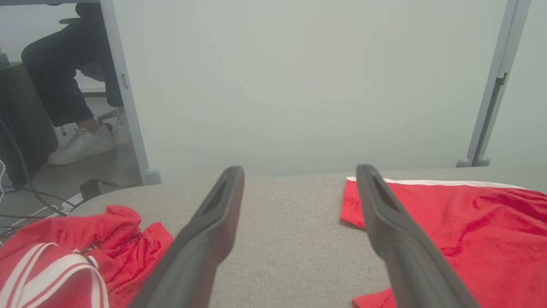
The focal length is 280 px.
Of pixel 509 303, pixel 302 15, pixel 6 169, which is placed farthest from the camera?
pixel 6 169

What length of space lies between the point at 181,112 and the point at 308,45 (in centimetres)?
37.8

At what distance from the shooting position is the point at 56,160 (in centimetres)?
152.0

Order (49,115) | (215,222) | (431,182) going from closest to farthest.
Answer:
1. (215,222)
2. (431,182)
3. (49,115)

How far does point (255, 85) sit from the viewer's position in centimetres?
76.0

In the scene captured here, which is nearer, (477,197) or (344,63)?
(477,197)

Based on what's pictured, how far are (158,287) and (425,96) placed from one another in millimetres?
860

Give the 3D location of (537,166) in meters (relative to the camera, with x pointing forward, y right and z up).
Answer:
(0.529, 0.553, -0.026)

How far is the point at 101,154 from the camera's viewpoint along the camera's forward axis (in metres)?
1.657

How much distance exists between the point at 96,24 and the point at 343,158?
129.2 cm

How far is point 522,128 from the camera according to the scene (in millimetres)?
808

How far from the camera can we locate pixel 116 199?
521 mm

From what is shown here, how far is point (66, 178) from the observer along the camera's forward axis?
4.682 ft

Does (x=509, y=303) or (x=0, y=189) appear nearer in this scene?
(x=509, y=303)

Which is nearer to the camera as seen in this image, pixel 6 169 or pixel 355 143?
pixel 355 143

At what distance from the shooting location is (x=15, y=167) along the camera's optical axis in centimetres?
126.9

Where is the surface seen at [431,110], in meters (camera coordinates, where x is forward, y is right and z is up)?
(0.785, 0.460, 0.126)

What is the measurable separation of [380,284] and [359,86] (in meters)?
0.581

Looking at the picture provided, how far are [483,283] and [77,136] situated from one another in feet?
5.928

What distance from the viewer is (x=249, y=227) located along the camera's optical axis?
15.36 inches

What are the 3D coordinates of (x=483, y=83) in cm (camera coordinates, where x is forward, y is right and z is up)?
(75.0, 60.2, 20.2)

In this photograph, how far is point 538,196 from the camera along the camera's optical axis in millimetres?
358

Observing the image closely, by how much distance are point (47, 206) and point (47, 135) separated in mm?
526
